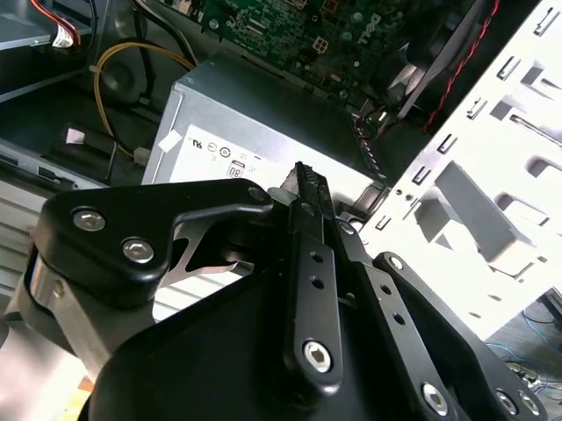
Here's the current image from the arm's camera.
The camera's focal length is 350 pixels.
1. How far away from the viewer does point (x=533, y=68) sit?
30.7 centimetres
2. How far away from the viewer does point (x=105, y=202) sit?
8.3 centimetres
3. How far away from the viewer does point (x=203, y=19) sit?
29.8 centimetres
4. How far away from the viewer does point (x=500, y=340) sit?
171.6 centimetres
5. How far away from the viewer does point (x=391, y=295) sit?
9.3 centimetres
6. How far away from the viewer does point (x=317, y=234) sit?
11.1 centimetres
